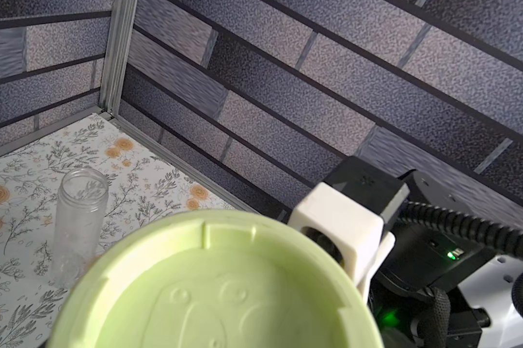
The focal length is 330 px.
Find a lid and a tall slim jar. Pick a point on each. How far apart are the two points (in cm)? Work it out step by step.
Lid: pixel (217, 339), depth ≈ 7.9 cm
Tall slim jar: pixel (80, 221), depth ≈ 38.3 cm
Difference in the image plane ≈ 16.6 cm
Depth difference = 38.3 - 7.9 = 30.4 cm
Total distance = sqrt(difference in the image plane^2 + depth difference^2) = sqrt(16.6^2 + 30.4^2) = 34.6 cm
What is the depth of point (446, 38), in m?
0.504
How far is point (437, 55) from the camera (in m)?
0.517
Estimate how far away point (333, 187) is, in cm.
13.6
